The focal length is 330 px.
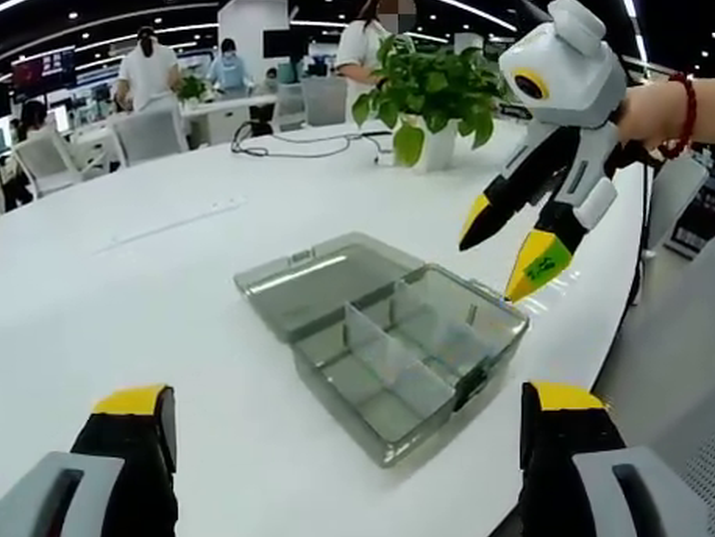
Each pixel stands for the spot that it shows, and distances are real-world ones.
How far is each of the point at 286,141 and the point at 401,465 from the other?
101.8cm

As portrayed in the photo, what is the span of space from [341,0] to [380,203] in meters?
5.771

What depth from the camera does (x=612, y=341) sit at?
270 mm

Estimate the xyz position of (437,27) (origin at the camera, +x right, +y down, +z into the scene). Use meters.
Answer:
(1.441, -4.106, 4.434)

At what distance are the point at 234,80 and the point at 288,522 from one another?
13.047ft

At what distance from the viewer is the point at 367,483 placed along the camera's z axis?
0.594 feet

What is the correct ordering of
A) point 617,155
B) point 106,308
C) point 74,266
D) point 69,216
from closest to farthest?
point 617,155 < point 106,308 < point 74,266 < point 69,216

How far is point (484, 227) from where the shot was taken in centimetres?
24.3

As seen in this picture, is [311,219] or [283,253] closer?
[283,253]

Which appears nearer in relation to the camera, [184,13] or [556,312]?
[556,312]

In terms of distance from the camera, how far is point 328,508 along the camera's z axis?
16.5 cm

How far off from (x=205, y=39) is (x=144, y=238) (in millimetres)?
6180

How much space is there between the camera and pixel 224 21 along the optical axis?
12.957 feet

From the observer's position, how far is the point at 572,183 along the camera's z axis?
16.8cm

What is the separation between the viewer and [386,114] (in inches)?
25.92

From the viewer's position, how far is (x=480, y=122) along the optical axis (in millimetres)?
629

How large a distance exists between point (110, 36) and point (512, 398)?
6853mm

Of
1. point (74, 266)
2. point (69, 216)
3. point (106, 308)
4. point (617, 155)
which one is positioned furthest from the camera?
point (69, 216)

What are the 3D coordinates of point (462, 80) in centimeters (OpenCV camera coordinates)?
(22.5, -38.8, 58.2)

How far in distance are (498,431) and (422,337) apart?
0.361 ft

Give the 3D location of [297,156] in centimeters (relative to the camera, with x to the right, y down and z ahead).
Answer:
(-15.8, -29.4, 82.4)

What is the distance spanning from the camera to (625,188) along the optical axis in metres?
0.735

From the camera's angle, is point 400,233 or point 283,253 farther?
point 400,233
